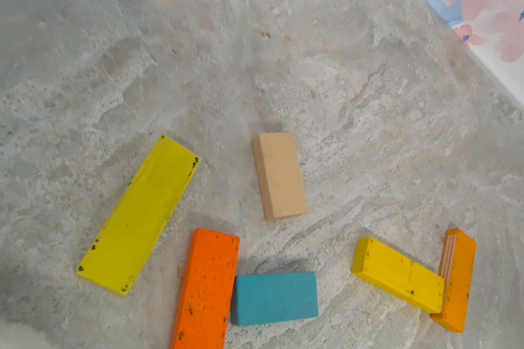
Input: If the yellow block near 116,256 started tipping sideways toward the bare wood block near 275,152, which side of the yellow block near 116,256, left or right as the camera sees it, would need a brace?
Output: right
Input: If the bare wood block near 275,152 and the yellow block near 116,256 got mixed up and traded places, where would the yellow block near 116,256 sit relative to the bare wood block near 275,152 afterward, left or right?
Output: right
